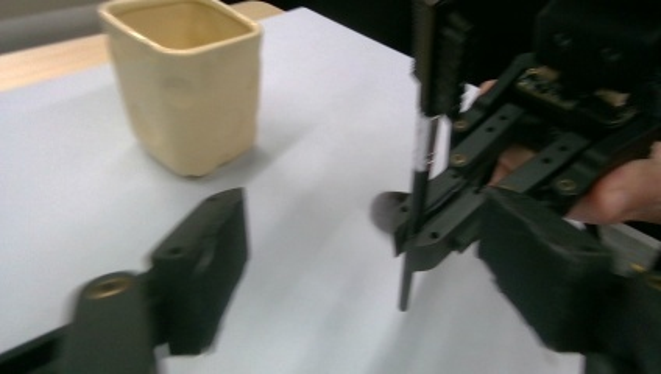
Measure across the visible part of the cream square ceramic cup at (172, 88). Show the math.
Physical size ≈ 9.3 cm
Edge pixels: (120, 88), (258, 88)
Apparent size = 258 - 120 = 138 px
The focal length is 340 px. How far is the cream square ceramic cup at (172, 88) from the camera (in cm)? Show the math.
Distance from the camera = focal length * physical size / apparent size = 340 * 9.3 / 138 = 22.9 cm
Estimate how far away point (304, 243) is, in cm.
25.1
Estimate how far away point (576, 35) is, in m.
0.14
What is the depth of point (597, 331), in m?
0.07
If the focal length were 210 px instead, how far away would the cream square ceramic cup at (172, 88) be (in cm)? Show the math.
Distance from the camera = focal length * physical size / apparent size = 210 * 9.3 / 138 = 14.2 cm
